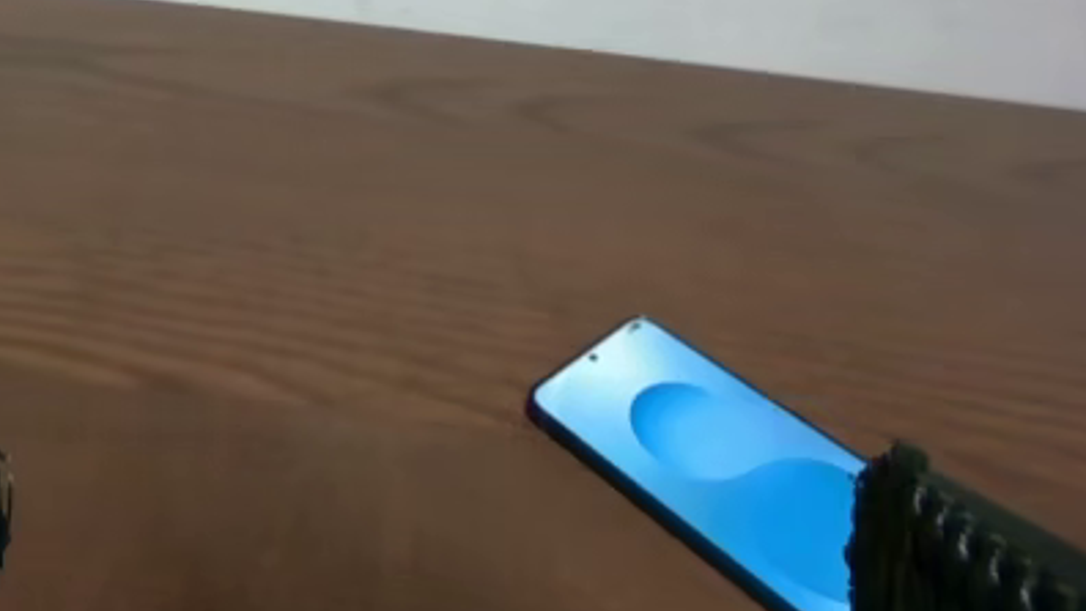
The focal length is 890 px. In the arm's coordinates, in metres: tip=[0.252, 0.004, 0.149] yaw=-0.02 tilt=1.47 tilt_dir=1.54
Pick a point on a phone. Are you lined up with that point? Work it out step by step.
Phone: at (733, 494)
Spot straight below the gripper: below the picture
Gap right in the picture: about 0.121 m
Gap up in the picture: about 0.137 m
Picture right, in the arm's axes = (cos(yaw), sin(yaw)) = (cos(-0.02), sin(-0.02)) = (1.000, -0.020)
Picture up, in the arm's axes = (-sin(yaw), cos(yaw)) = (0.020, 1.000)
Move = gap right * picture right + gap up * picture up = 0.121 * (1.000, -0.020) + 0.137 * (0.020, 1.000) = (0.124, 0.135) m
Target = tip + move = (0.252, 0.004) + (0.124, 0.135) = (0.376, 0.139) m
Distance to move = sqrt(0.124^2 + 0.135^2) = 0.183 m
Lined up (within 0.02 m)? 0.183 >= 0.02, so no
